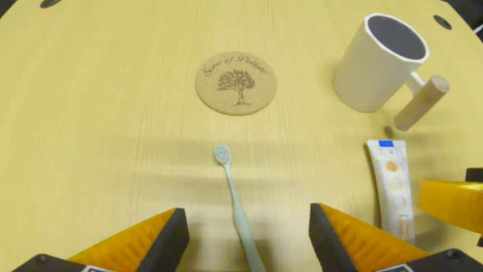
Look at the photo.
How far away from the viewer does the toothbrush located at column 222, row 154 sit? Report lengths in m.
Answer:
about 0.238 m
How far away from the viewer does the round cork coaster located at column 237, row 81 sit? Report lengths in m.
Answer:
about 0.291 m
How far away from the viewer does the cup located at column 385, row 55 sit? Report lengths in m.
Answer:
about 0.214 m
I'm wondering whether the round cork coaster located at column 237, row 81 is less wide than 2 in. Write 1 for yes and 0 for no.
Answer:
0
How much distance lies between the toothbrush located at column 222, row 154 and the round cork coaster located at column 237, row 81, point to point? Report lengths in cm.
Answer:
about 9.9 cm
